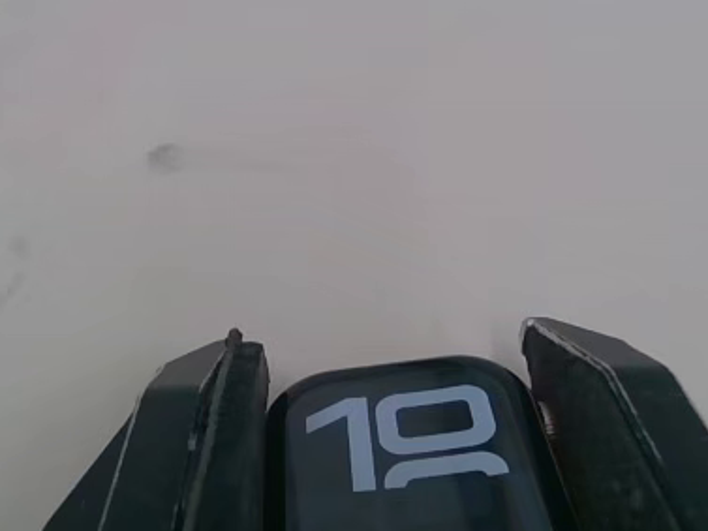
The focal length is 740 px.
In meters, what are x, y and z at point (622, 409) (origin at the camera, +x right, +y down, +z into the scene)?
(0.027, 0.014, 0.075)

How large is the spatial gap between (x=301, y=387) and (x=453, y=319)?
0.030m

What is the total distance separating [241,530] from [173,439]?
1.1 centimetres

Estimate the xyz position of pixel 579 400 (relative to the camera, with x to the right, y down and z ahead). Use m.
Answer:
(0.026, 0.016, 0.086)

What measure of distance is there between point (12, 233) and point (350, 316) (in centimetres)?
6.3

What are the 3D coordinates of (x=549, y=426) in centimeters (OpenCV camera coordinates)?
(2.5, 2.1, 9.7)

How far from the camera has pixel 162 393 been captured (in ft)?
0.258

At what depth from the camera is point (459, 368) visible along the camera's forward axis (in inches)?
3.84

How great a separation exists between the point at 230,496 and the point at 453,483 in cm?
2.8

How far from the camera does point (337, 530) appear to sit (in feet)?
0.267

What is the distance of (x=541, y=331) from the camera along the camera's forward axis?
0.099 m

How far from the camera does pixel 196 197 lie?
13.3 cm

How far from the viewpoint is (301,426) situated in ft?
0.305

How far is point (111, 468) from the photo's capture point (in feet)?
0.221

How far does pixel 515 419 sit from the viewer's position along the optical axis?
9.1cm

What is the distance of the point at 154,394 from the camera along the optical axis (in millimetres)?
78
